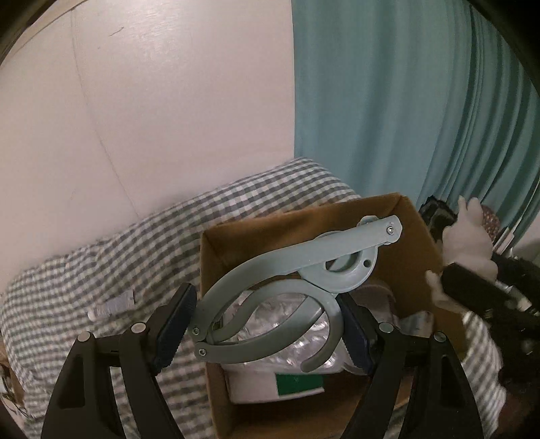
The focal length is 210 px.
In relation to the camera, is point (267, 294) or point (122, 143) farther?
point (122, 143)

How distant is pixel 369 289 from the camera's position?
0.660ft

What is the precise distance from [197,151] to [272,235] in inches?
7.72

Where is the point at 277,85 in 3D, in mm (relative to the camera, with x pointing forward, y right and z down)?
(281, 20, -234)

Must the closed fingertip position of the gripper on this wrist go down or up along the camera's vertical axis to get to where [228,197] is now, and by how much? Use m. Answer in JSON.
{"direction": "up", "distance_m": 0.083}

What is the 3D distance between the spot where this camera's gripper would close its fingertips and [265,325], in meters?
0.066

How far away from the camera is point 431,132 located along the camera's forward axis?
0.550m

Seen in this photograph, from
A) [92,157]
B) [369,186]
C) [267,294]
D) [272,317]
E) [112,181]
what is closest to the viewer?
[267,294]

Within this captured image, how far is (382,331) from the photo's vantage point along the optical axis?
0.072 meters

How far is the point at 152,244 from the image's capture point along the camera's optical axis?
0.264 meters

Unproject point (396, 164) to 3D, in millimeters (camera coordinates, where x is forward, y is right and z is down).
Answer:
(649, 497, -243)

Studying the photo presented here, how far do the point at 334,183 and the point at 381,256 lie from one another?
17.0 cm

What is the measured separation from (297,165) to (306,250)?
31.4 centimetres

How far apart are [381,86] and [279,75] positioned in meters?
0.376

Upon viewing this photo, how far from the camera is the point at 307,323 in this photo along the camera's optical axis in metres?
0.094

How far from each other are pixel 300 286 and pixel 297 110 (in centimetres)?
35.4

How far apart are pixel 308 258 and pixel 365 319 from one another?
0.041 meters

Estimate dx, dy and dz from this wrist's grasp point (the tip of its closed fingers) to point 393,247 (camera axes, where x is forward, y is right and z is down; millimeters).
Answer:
(79, 148, -13)

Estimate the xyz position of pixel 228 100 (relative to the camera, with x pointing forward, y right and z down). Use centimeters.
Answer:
(26.6, -5.5, -19.3)

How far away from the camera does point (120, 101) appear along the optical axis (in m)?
0.188

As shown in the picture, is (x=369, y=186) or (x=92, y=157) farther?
(x=369, y=186)

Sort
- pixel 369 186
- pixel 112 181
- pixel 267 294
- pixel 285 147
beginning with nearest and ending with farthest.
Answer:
pixel 267 294, pixel 112 181, pixel 285 147, pixel 369 186

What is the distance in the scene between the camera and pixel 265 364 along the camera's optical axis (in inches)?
5.83

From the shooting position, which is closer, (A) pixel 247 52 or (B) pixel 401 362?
(B) pixel 401 362

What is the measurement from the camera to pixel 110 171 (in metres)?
0.240

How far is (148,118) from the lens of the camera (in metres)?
0.226

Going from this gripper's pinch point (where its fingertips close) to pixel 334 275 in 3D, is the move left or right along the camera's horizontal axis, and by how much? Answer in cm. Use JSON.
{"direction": "right", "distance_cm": 3.5}
